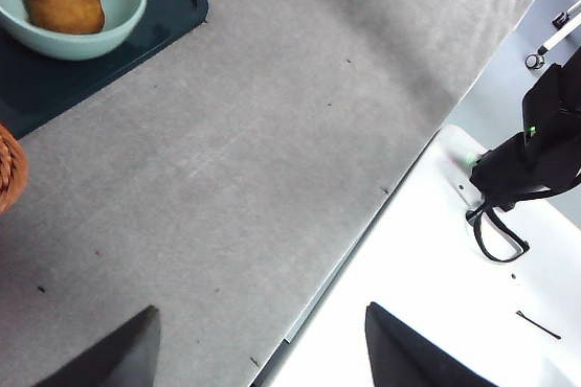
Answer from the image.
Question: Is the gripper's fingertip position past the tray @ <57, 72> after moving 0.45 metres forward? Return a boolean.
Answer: true

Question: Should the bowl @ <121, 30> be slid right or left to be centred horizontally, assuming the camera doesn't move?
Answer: right

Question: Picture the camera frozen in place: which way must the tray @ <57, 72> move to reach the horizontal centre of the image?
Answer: right

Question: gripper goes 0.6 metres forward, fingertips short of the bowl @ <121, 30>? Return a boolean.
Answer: false

